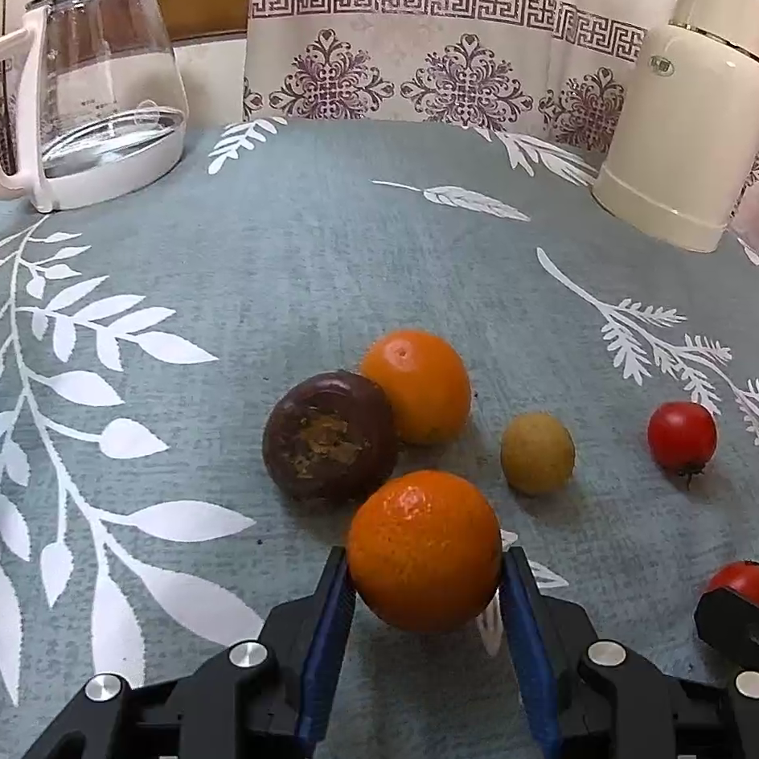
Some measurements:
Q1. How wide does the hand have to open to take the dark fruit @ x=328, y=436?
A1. about 41 mm

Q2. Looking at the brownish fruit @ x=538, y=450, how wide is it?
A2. about 25 mm

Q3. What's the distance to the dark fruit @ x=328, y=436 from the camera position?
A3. about 143 mm

